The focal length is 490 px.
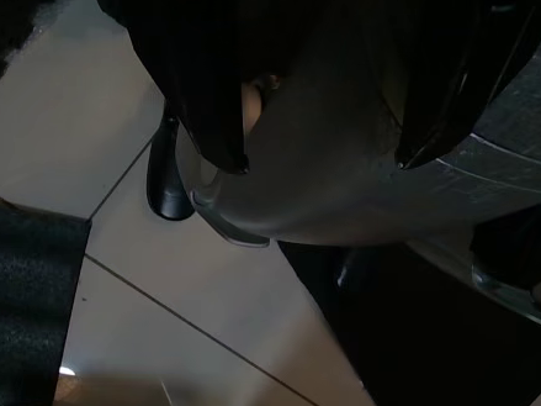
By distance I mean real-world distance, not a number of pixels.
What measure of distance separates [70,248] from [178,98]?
513mm

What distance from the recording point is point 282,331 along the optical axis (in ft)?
2.051

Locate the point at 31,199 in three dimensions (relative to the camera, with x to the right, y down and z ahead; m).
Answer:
(-0.268, -0.004, 0.550)

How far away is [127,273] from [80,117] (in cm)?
18.8

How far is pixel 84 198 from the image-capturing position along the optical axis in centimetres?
56.8

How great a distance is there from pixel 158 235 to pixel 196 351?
148 mm

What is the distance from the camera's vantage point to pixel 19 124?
551mm

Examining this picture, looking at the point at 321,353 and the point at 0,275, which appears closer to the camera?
the point at 0,275

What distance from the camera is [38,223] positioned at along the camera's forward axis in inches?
21.20

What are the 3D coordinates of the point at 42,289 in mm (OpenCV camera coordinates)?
(-250, 95, 533)

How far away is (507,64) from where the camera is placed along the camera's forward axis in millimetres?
75

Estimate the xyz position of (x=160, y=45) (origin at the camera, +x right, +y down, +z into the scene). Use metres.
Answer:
(-0.016, -0.023, 0.074)

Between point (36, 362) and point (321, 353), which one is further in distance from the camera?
point (321, 353)

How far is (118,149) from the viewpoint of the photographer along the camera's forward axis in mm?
582

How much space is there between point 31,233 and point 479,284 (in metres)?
0.456

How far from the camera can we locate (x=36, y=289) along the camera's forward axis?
20.91 inches

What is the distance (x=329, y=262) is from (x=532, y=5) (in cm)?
59.7

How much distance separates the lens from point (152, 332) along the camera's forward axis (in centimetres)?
57.5

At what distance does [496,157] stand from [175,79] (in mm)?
82

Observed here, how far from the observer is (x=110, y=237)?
573 mm
